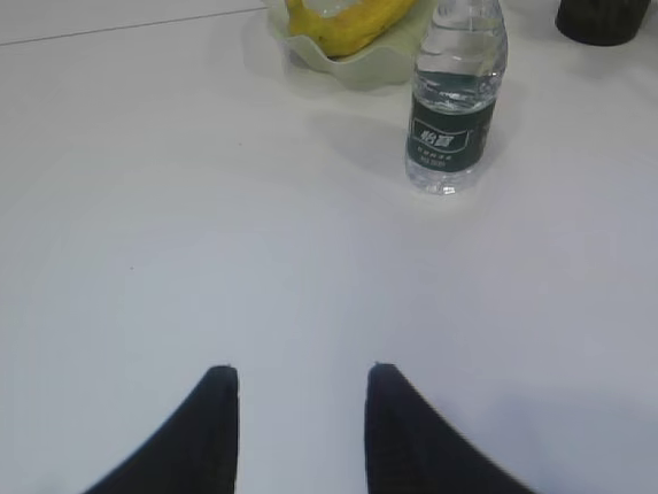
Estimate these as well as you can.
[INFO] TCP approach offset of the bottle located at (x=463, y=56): 28.6 cm.
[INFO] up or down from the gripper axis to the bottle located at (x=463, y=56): Up.
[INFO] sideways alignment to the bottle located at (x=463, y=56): 10.5 cm right.
